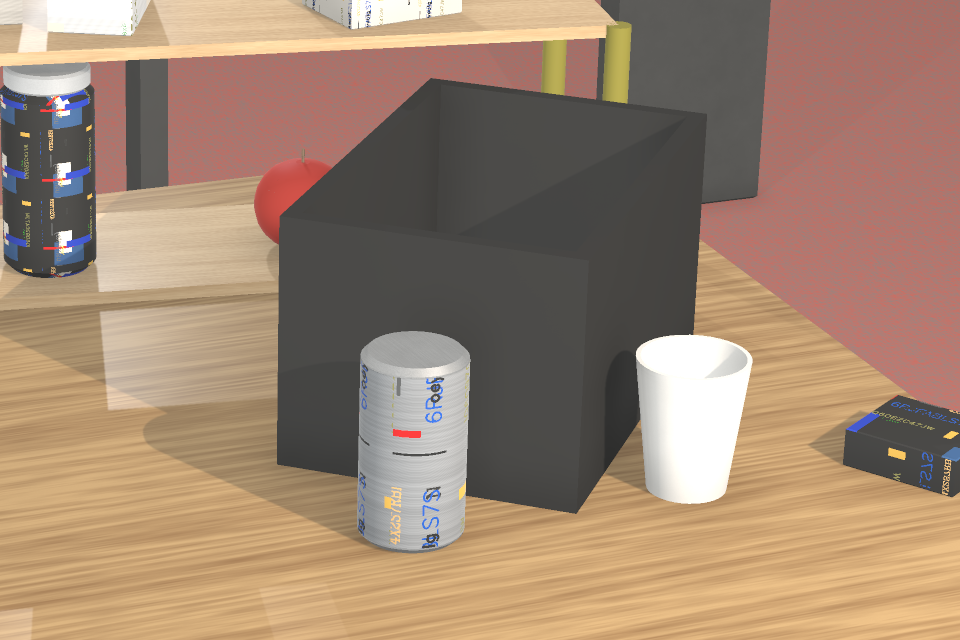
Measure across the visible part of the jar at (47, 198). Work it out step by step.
Actual span ≈ 15.5 cm
Opposite edges: (46, 64), (49, 277)
Apparent span = √((49 − 46)² + (277 − 64)²) = 213 px
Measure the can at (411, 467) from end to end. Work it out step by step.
Actual span ≈ 13.4 cm
Opposite edges: (410, 552), (415, 331)
Apparent span = √((415 − 410)² + (552 − 331)²) = 221 px
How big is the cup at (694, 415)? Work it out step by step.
Actual span ≈ 10.8 cm
Opposite edges: (694, 335), (694, 503)
Apparent span = 503 − 335 = 168 px
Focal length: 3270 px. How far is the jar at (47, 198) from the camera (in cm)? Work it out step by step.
Distance = focal length × actual span ÷ apparent span = 3270 × 15.5 ÷ 213 = 238.0 cm
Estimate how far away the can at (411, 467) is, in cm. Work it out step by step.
Distance = focal length × actual span ÷ apparent span = 3270 × 13.4 ÷ 221 = 198.3 cm
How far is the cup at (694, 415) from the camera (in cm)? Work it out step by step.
Distance = focal length × actual span ÷ apparent span = 3270 × 10.8 ÷ 168 = 210.2 cm
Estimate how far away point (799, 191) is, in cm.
504.0
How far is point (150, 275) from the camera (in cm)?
237.1
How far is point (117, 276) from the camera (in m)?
2.367
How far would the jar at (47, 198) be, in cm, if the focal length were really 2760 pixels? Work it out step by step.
Distance = focal length × actual span ÷ apparent span = 2760 × 15.5 ÷ 213 = 200.8 cm
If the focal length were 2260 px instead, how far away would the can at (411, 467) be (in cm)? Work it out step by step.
Distance = focal length × actual span ÷ apparent span = 2260 × 13.4 ÷ 221 = 137.0 cm
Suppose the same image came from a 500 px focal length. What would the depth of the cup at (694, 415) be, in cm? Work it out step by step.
Distance = focal length × actual span ÷ apparent span = 500 × 10.8 ÷ 168 = 32.1 cm
